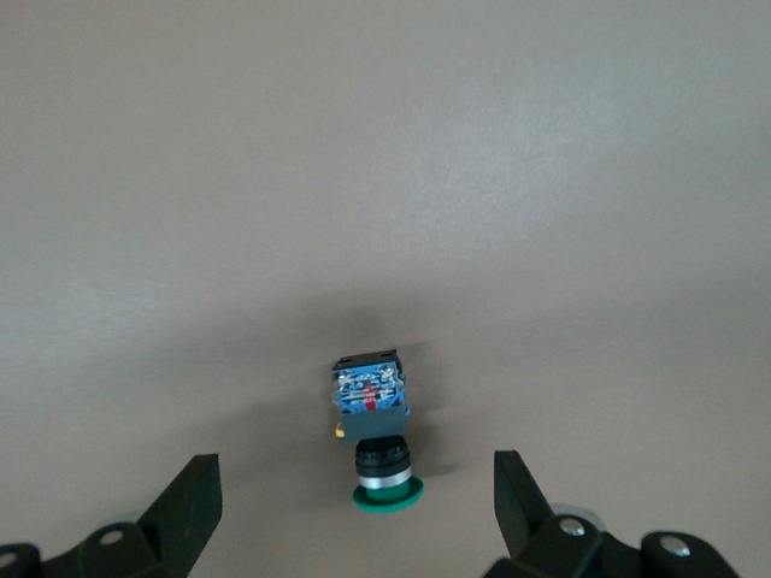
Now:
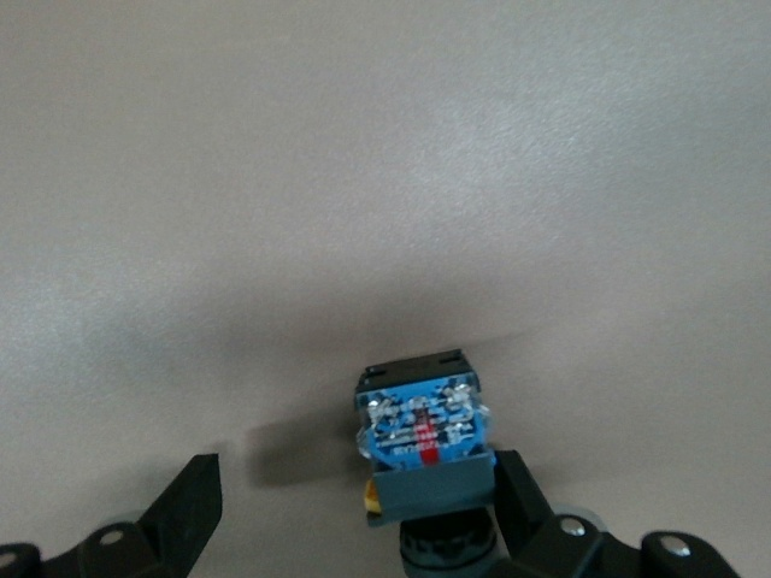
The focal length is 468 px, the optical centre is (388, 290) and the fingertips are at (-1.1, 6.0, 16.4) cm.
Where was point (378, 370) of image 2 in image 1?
[347, 359]
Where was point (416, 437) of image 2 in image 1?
[363, 395]
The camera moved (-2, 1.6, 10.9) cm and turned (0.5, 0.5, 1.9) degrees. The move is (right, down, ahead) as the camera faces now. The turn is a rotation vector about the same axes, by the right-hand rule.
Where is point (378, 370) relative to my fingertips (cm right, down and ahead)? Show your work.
Same point in image 1: (347, 359)
Lens distortion: small
With the camera's turn undone = (347, 359) rotated by (-0.5, -0.5, -1.9) degrees = (345, 365)
Disparity in x = 345 - 378 = -33 px
Pixels from centre = 345 - 388 = -43 px
Depth = (focal length * move right - pixels from centre * move ahead) / disparity = (468 * (-2) - (-43) * 10.9) / (-33) = (-936 - (-468.7)) / (-33) = -467.3 / (-33) = 14.2 cm
Right of the camera = (x - centre x) * depth / focal length = (378 - 388) * 14.2 / 468 = -0.3 cm
Down from the camera = (y - centre y) * depth / focal length = (370 - 290) * 14.2 / 468 = 2.4 cm
Offset = (right, down, depth) - fingertips = (-0.3, 2.4, 14.2) - (-1.1, 6.0, 16.4) = (0.8, -3.6, -2.2) cm
Would closing now pinch that exact spot? no
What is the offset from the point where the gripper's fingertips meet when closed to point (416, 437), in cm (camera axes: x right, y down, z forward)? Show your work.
Same point in image 1: (363, 395)
Lens distortion: small
With the camera's turn undone = (363, 395) rotated by (-0.5, -0.5, -1.9) degrees = (362, 400)
Disparity in x = 362 - 416 = -54 px
Pixels from centre = 362 - 388 = -26 px
Depth = (focal length * move right - pixels from centre * move ahead) / disparity = (468 * (-2) - (-26) * 10.9) / (-54) = (-936 - (-283.4)) / (-54) = -652.6 / (-54) = 12.1 cm
Right of the camera = (x - centre x) * depth / focal length = (416 - 388) * 12.1 / 468 = 0.7 cm
Down from the camera = (y - centre y) * depth / focal length = (437 - 290) * 12.1 / 468 = 3.8 cm
Offset = (right, down, depth) - fingertips = (0.7, 3.8, 12.1) - (-1.1, 6.0, 16.4) = (1.8, -2.2, -4.3) cm
Would closing now pinch that exact spot? no
